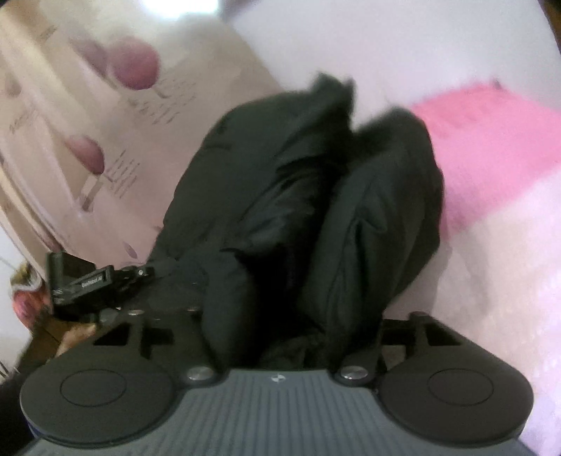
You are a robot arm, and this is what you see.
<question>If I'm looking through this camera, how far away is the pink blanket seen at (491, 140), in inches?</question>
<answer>roughly 7.6 in</answer>
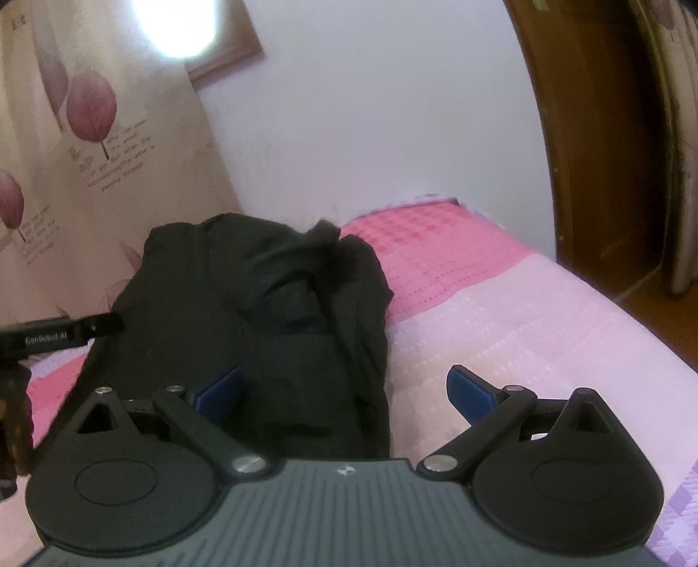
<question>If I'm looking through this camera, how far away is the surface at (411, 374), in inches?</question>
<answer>roughly 8.7 in</answer>
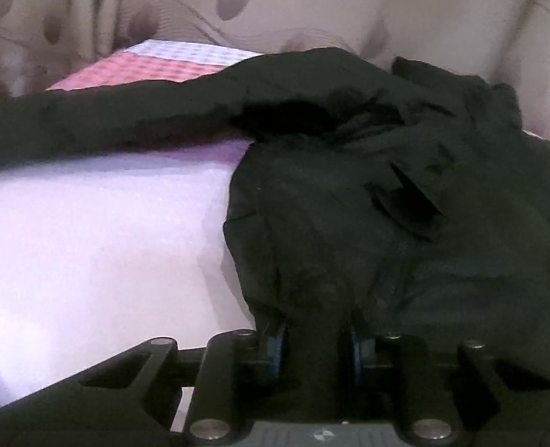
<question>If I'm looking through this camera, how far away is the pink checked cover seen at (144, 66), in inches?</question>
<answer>roughly 19.2 in</answer>
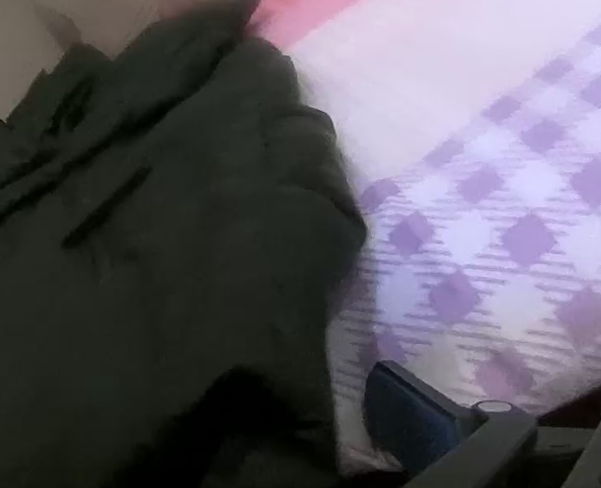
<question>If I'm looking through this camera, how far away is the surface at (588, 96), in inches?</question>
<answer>roughly 7.1 in</answer>
